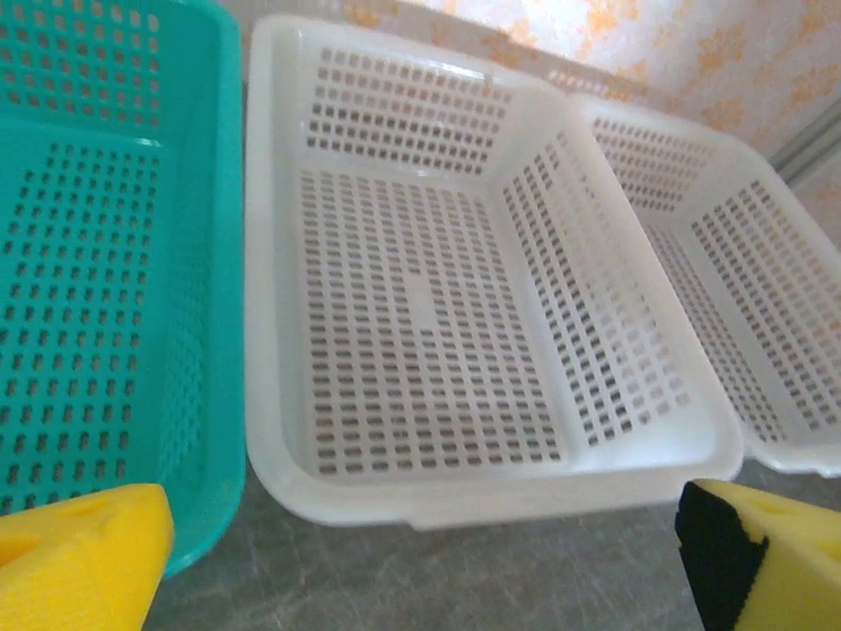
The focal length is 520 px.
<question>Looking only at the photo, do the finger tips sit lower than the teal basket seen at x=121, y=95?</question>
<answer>yes</answer>
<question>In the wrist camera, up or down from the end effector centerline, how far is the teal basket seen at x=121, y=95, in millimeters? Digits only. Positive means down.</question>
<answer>-55</answer>
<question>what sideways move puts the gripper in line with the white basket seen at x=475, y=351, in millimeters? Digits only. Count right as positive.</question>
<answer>39</answer>
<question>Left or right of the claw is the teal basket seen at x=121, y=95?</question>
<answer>left</answer>
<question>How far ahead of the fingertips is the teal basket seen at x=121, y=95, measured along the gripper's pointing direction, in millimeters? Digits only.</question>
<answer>317</answer>
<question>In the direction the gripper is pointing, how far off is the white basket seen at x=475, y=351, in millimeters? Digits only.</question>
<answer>263</answer>
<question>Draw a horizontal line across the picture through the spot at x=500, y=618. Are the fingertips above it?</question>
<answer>yes</answer>
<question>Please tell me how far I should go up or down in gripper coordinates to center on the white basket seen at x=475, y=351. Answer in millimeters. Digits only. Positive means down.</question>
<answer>117</answer>
